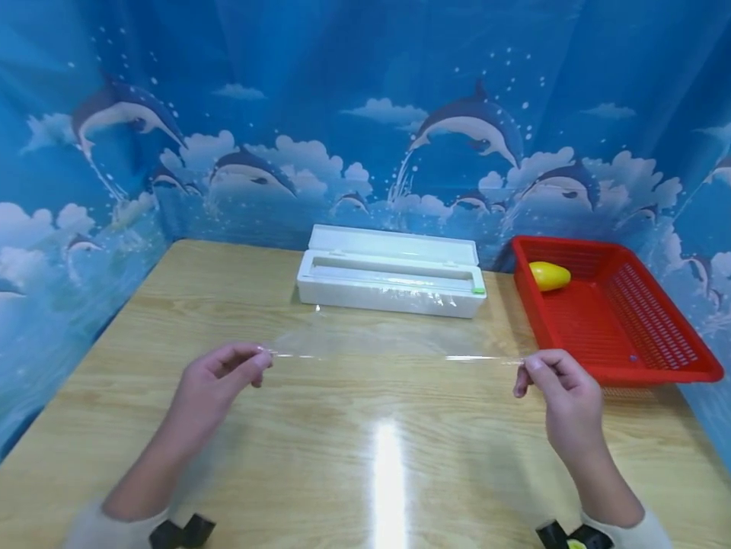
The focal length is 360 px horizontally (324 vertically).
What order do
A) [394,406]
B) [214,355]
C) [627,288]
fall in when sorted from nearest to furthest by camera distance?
[214,355], [394,406], [627,288]

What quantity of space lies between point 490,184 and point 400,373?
0.407 meters

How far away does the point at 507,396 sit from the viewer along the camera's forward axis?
1.937ft

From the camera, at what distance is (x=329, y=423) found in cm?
53.1

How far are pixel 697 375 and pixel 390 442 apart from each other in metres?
0.476

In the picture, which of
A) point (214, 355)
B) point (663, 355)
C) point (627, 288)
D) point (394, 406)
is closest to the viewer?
point (214, 355)

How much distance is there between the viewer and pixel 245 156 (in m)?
0.646

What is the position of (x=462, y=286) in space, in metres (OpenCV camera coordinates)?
(0.183, 0.024, 0.669)

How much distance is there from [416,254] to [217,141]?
1.376ft

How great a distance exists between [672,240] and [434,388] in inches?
21.01

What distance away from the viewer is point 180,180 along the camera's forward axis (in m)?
0.706

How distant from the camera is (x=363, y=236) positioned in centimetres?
72.8

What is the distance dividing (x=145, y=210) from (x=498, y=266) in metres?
0.726

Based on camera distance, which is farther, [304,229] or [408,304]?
[304,229]

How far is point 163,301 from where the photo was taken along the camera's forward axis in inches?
26.46

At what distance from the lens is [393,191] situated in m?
0.676

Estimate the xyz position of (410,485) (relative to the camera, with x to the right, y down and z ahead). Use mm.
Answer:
(60, 306, 470)

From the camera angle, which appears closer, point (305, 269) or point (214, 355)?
point (214, 355)

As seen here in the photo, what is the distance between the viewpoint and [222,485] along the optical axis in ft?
1.536

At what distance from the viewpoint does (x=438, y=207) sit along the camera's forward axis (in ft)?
2.271

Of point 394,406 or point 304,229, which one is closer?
point 394,406

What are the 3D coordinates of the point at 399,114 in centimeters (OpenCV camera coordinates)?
(5.5, -28.2, 57.6)

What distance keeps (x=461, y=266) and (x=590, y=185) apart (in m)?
0.292
